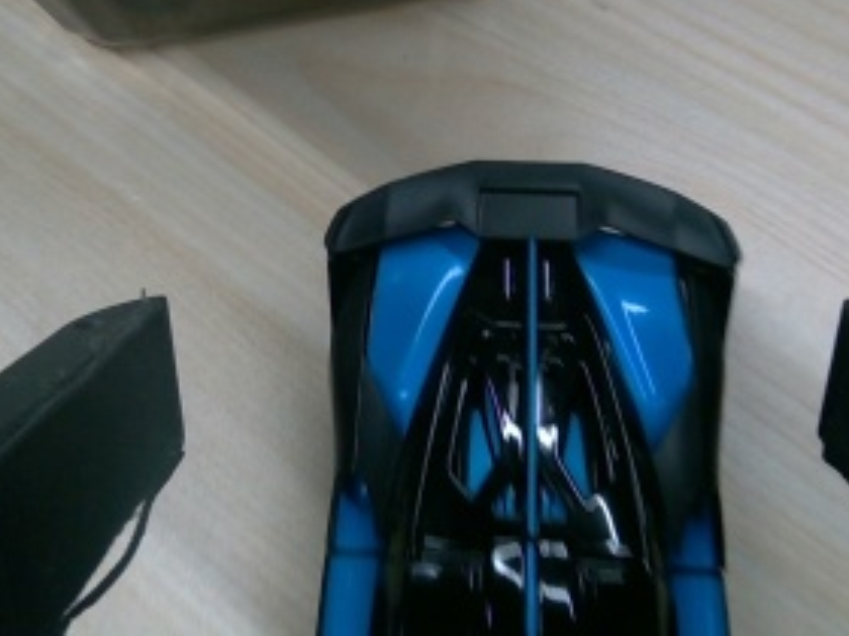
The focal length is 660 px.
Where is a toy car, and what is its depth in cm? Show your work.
Position in the image: (532, 280)
Edges: (335, 397), (720, 404)
Span in the image = sqrt((720 - 335)^2 + (404 - 397)^2) = 385 px
True span: about 5.8 cm
Distance from the camera = focal length * true span / span in the image = 660 * 5.8 / 385 = 9.9 cm
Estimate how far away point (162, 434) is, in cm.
7.9
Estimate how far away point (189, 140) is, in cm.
15.7
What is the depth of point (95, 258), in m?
0.147
